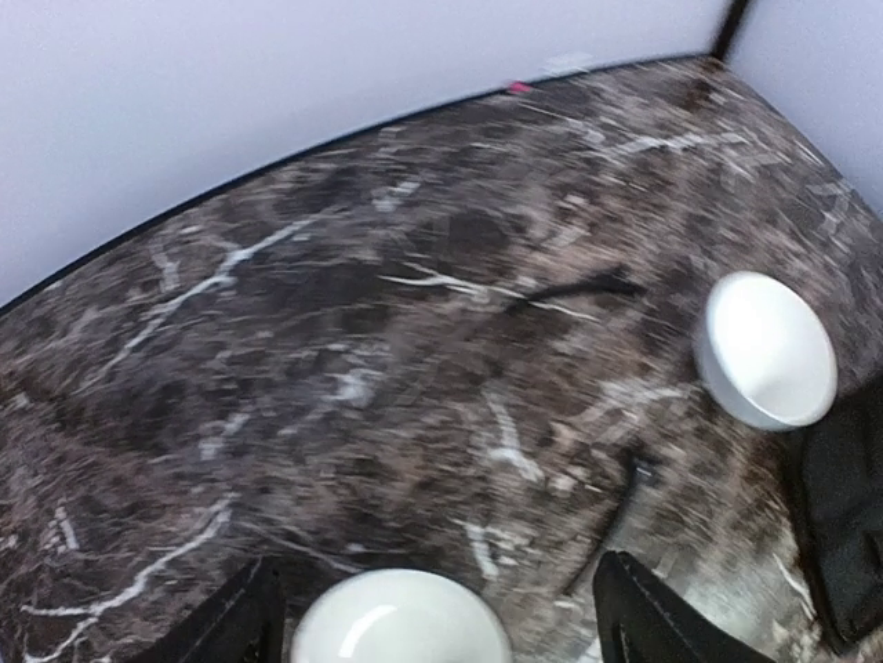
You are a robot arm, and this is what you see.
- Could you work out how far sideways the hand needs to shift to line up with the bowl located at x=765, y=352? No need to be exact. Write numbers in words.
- Twenty-seven centimetres right
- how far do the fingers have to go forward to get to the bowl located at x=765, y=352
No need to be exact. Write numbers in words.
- Twenty-two centimetres
